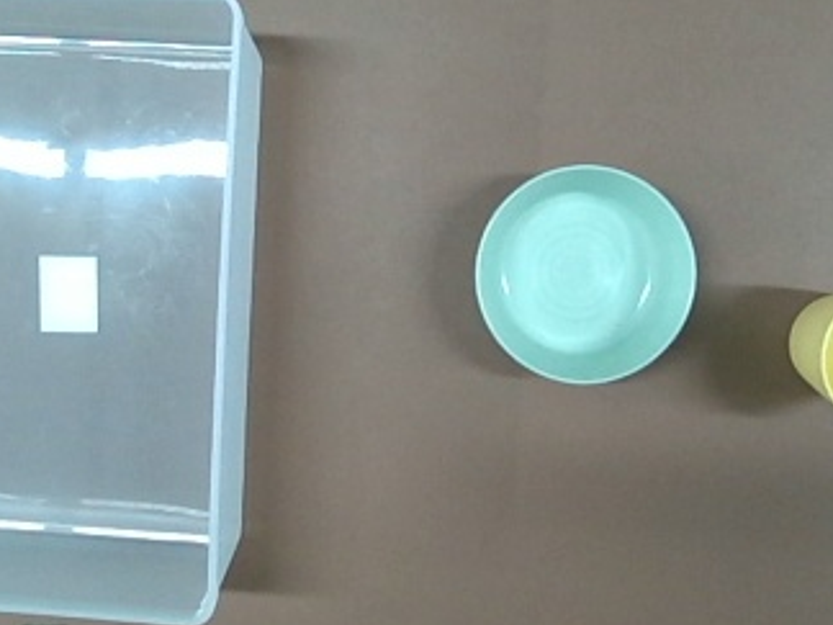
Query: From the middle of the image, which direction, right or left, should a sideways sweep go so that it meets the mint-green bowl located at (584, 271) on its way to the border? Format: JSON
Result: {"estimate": "right"}
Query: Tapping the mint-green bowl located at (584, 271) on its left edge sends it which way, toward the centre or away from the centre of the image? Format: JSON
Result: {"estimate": "away from the centre"}
